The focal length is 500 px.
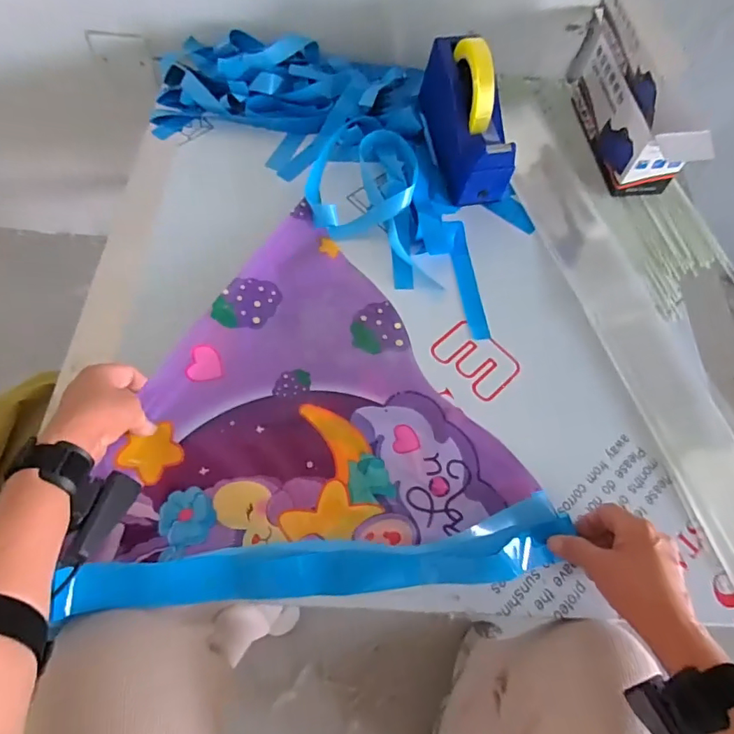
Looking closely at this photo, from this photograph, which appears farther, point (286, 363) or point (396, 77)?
point (396, 77)

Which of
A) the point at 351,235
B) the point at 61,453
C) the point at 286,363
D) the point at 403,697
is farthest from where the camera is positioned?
the point at 403,697

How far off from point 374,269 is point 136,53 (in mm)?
567

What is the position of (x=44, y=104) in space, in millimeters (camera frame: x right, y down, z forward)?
(-908, -739, 1402)

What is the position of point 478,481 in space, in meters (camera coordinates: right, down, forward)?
(0.114, 0.117, 0.509)

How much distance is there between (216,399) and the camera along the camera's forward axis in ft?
1.728

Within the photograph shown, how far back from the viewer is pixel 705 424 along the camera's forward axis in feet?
1.774

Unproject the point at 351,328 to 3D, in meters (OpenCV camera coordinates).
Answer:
(-0.018, -0.045, 0.583)

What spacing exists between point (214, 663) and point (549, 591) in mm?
320

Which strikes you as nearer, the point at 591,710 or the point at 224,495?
the point at 591,710

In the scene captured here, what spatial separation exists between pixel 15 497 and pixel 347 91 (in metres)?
0.647

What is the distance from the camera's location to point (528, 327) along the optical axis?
0.640 m

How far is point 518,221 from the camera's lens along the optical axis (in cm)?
68.4

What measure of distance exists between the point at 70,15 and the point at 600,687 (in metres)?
1.836

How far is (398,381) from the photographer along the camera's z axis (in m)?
0.556

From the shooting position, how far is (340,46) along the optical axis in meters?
0.944

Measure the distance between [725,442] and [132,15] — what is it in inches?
68.27

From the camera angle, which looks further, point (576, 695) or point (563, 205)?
point (563, 205)

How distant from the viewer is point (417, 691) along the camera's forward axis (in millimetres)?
816

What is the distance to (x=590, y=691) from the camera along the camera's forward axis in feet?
1.332

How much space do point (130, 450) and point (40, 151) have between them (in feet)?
4.783

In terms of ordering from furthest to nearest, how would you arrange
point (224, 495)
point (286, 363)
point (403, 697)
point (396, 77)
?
point (403, 697)
point (396, 77)
point (286, 363)
point (224, 495)

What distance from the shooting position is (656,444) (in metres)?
0.532
